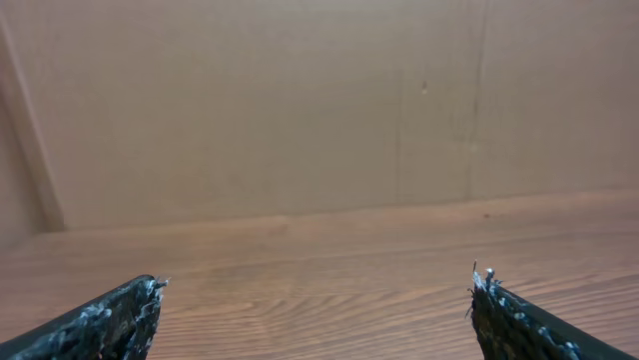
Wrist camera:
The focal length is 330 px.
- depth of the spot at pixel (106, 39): 21.3 in
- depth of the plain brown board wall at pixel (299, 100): 23.0 in
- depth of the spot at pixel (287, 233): 22.7 in
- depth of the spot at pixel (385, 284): 16.8 in
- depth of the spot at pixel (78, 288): 18.3 in
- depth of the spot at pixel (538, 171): 25.4 in
